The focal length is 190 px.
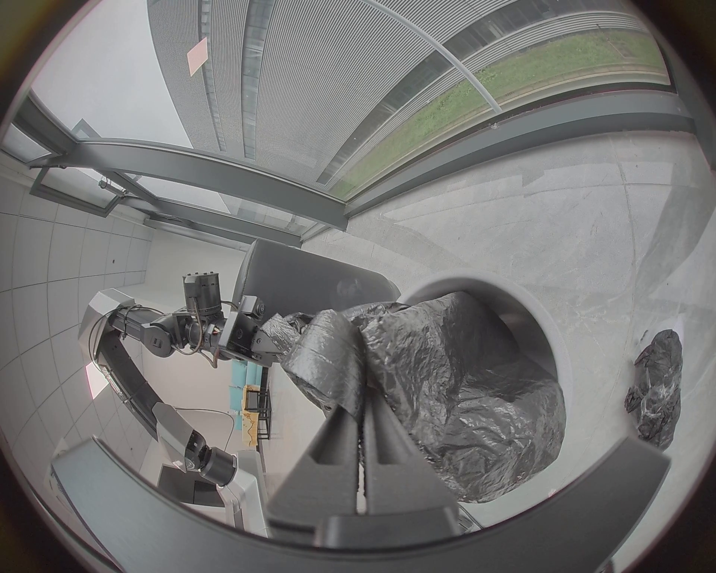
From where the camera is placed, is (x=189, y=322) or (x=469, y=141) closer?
(x=189, y=322)

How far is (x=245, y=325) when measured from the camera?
0.225 m

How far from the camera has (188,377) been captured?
3131 millimetres

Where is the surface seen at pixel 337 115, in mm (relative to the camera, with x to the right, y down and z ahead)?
(-57, -506, 447)

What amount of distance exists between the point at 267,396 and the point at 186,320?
12.004 ft

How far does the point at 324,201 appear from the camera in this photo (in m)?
1.036

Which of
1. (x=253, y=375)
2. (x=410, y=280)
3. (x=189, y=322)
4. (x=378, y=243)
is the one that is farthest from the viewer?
(x=253, y=375)

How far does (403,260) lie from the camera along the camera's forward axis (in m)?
0.619

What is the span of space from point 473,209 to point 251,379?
4.252m

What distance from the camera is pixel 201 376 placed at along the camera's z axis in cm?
329.1

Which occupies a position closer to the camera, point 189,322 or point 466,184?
point 189,322

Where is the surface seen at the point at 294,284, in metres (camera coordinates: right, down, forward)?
(-0.135, -0.006, 0.401)

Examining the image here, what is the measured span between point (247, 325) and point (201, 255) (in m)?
3.903

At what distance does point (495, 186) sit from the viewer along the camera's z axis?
1.179 feet

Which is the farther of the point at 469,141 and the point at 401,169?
the point at 401,169

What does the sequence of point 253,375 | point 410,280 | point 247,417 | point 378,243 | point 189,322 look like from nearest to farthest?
point 189,322 < point 410,280 < point 378,243 < point 247,417 < point 253,375

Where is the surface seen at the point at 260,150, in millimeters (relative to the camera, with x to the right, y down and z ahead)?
(-422, -598, 678)

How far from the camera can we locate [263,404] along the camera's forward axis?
2855mm

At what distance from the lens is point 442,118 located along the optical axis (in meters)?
0.374

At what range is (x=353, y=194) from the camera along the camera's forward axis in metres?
0.961

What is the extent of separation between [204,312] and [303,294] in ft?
0.666

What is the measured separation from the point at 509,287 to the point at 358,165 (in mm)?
762

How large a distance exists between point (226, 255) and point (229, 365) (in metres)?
2.385
